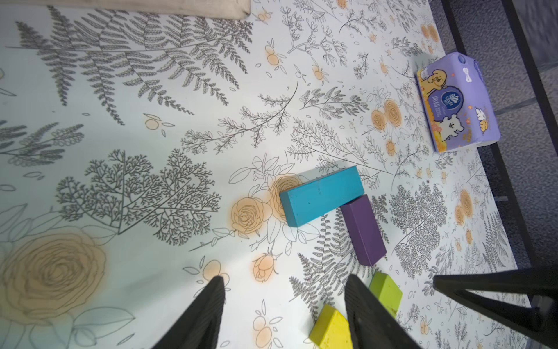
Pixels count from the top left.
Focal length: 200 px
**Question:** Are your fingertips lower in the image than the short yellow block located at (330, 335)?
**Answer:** no

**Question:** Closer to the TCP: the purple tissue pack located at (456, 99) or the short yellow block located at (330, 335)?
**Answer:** short yellow block

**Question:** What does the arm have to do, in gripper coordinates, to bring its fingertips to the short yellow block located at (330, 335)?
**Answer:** 38 mm right, 88 mm down, 22 mm forward

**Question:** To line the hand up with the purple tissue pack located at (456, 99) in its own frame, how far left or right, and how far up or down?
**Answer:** 262 mm right, 48 mm up

